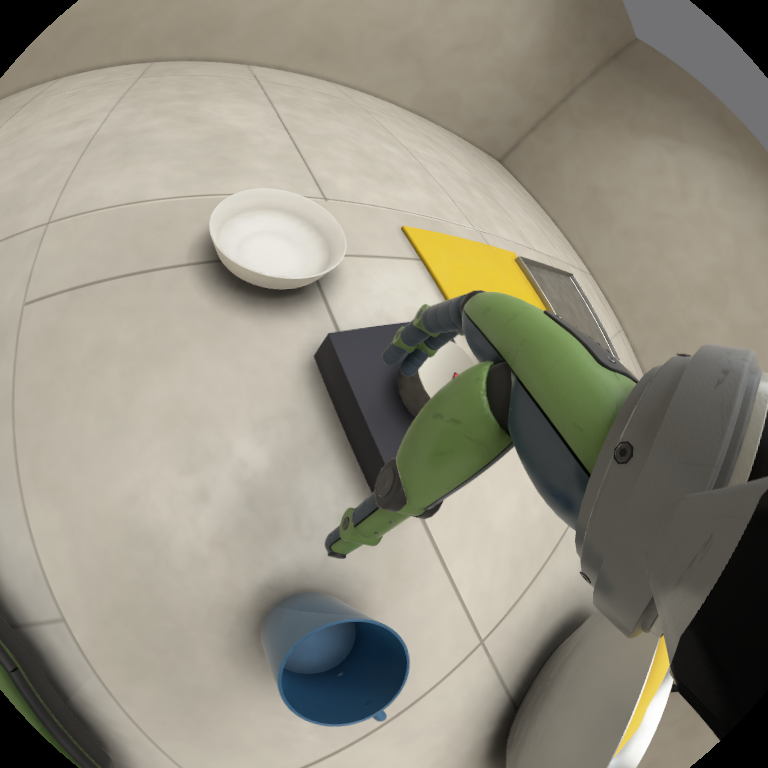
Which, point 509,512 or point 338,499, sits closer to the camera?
point 338,499

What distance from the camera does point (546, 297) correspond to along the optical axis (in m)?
0.839

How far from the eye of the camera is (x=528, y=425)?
0.206 feet

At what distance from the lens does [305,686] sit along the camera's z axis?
0.499 ft

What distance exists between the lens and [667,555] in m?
0.015

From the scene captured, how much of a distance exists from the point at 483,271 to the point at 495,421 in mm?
654

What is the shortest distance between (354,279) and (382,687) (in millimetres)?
483

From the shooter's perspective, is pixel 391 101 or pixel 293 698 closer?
pixel 293 698

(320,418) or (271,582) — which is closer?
(271,582)

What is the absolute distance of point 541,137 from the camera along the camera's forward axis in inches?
81.30

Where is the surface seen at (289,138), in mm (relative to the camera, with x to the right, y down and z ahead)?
(-279, -725, 630)

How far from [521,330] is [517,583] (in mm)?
446

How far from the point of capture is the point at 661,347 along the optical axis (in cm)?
184.7

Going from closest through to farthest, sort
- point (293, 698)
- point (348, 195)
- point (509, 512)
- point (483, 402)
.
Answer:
point (483, 402)
point (293, 698)
point (509, 512)
point (348, 195)

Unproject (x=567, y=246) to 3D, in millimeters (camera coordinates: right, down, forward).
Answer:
(1657, -1242, 2113)

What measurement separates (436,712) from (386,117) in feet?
7.275

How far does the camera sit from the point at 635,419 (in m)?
0.038

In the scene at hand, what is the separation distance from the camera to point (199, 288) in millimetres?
287

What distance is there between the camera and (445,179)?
41.81 inches

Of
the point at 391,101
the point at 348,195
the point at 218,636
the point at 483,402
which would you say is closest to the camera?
the point at 483,402

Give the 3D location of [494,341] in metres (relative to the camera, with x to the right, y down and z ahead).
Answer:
(0.034, -0.013, 0.087)

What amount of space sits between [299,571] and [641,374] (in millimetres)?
2984

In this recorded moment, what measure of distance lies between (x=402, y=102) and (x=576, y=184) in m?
1.839
